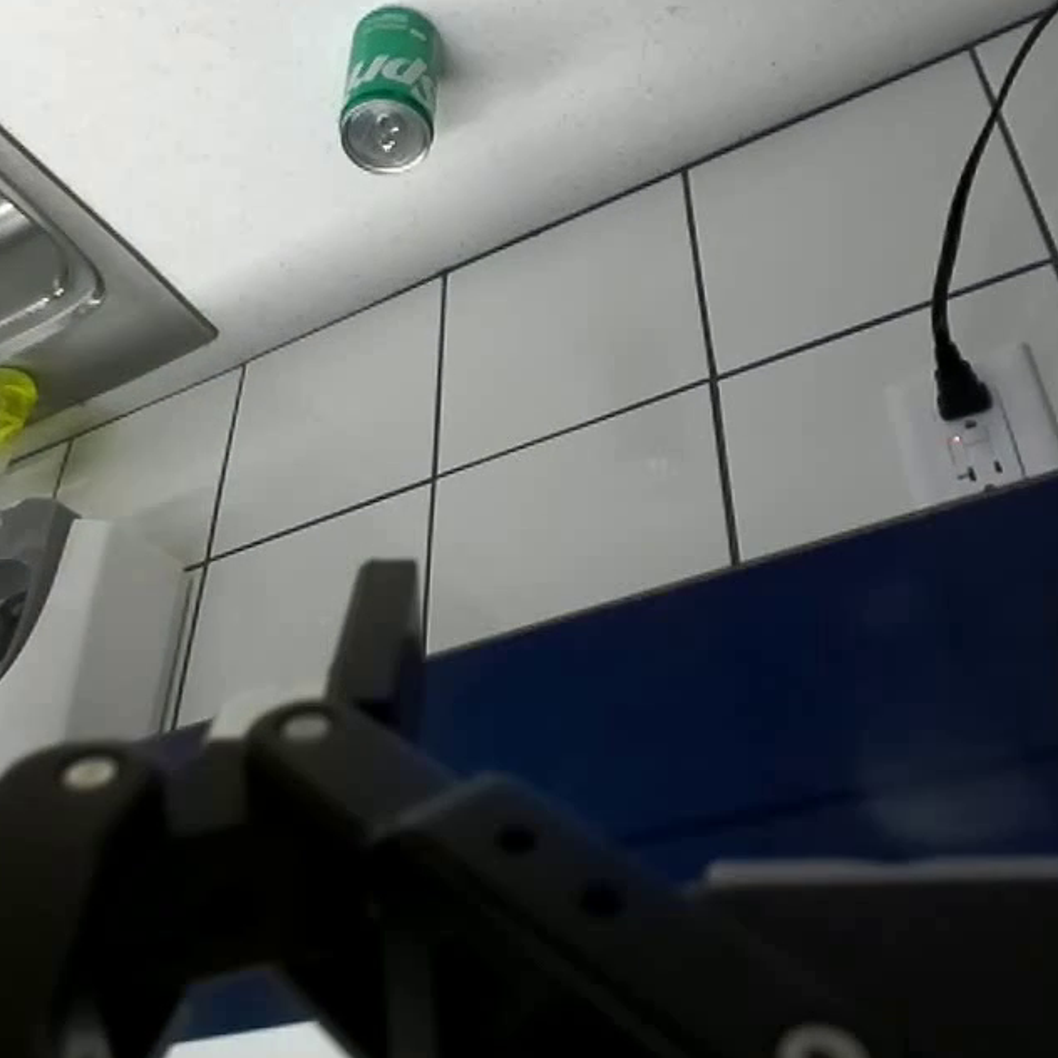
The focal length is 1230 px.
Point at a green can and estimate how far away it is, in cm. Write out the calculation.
Position in the image: (392, 84)
Endpoints: (345, 85), (435, 94)
Apparent span = sqrt((435 - 345)^2 + (94 - 85)^2) = 90 px
True span: about 5.3 cm
Distance from the camera = focal length * true span / apparent span = 1230 * 5.3 / 90 = 72.4 cm
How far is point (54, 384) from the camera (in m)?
1.039
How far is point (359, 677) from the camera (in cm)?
12.8
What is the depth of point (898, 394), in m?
0.656
